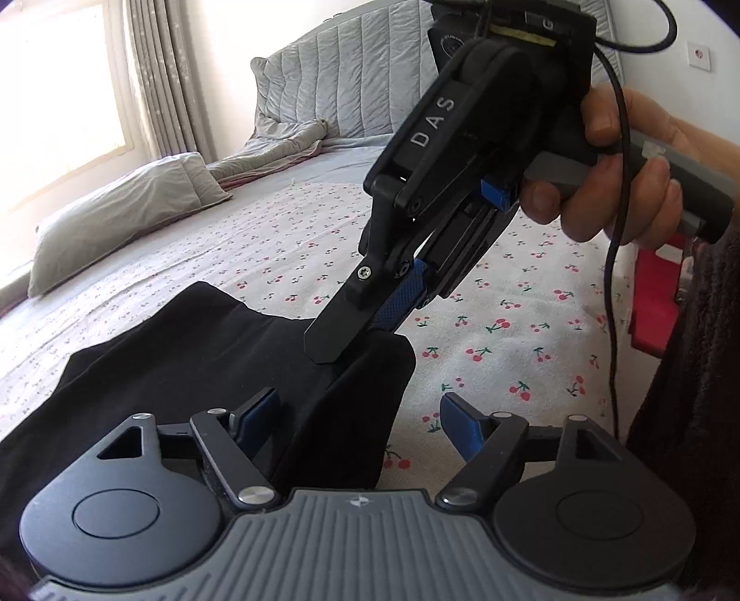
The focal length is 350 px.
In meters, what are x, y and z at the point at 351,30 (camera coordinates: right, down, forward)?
(-0.037, -1.175, 1.051)

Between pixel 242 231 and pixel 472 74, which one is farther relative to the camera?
pixel 242 231

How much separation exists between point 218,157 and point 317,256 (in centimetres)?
247.9

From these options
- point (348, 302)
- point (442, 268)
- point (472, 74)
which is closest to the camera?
point (472, 74)

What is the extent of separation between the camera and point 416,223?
0.106 metres

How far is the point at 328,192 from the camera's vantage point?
679 millimetres

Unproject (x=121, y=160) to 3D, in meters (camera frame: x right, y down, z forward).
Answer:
(-1.692, -1.106, 1.820)

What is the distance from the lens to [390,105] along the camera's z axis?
108.9 centimetres

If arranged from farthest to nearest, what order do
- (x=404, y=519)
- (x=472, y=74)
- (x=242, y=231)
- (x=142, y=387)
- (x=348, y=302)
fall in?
(x=242, y=231) → (x=142, y=387) → (x=348, y=302) → (x=472, y=74) → (x=404, y=519)

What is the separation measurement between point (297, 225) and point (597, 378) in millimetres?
463

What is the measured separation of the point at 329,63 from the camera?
1.182 meters

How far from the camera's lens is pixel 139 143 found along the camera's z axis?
1.872 meters

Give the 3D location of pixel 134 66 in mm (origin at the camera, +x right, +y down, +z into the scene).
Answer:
(-1563, -1724, 1502)

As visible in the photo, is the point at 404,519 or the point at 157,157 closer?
the point at 404,519

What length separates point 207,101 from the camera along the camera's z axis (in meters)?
2.037

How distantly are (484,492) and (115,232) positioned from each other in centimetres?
98.6

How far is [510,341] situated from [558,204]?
0.334 feet

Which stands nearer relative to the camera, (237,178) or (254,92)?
(237,178)

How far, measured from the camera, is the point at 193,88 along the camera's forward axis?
1.937 m

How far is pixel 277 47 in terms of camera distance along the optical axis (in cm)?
139.1

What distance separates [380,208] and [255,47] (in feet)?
7.045

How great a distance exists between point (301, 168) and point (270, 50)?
1.062m

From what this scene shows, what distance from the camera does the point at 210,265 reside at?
44.8 centimetres
